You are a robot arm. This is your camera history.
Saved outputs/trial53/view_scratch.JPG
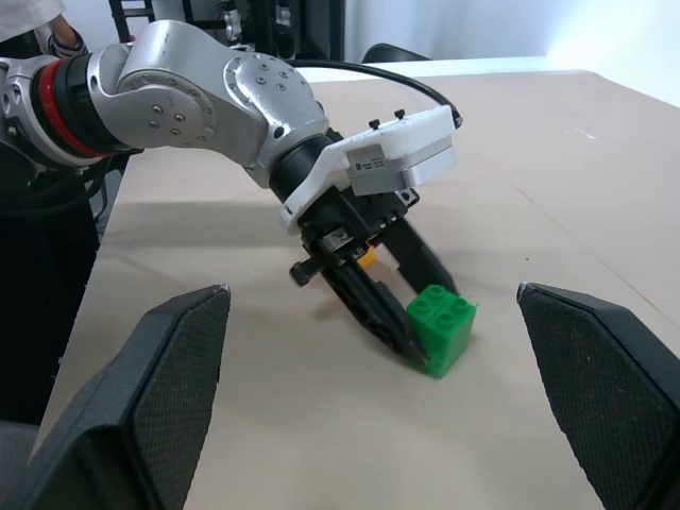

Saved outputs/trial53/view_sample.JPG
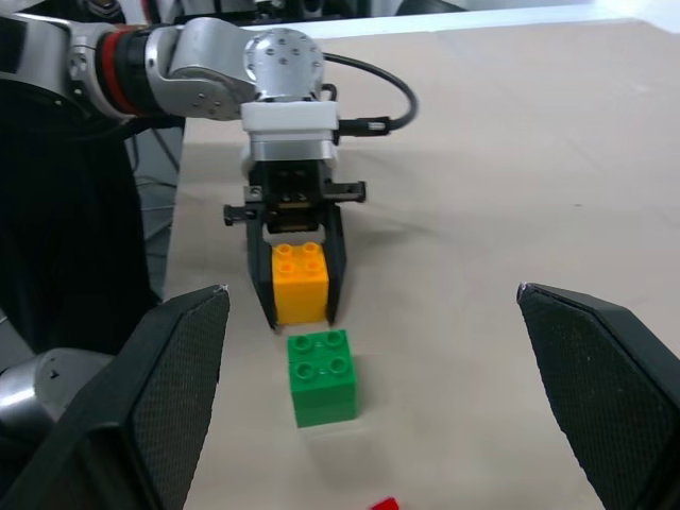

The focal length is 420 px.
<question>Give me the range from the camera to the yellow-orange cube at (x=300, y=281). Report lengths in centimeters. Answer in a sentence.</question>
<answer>From the look of it, the yellow-orange cube at (x=300, y=281) is 23.6 cm from the camera.</answer>
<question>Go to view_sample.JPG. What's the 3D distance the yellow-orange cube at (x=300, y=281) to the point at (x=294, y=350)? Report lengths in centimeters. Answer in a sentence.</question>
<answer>The distance separating the yellow-orange cube at (x=300, y=281) and the point at (x=294, y=350) is roughly 4.8 cm.</answer>
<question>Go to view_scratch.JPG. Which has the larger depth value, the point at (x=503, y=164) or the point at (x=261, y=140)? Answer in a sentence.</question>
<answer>Of the two, the point at (x=503, y=164) and the point at (x=261, y=140), the farther is the point at (x=503, y=164).</answer>
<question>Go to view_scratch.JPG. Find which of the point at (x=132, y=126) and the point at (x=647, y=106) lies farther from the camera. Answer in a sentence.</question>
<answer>Out of the point at (x=132, y=126) and the point at (x=647, y=106), the one further from the camera is the point at (x=647, y=106).</answer>
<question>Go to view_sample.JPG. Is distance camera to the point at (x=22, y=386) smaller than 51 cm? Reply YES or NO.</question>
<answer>YES</answer>
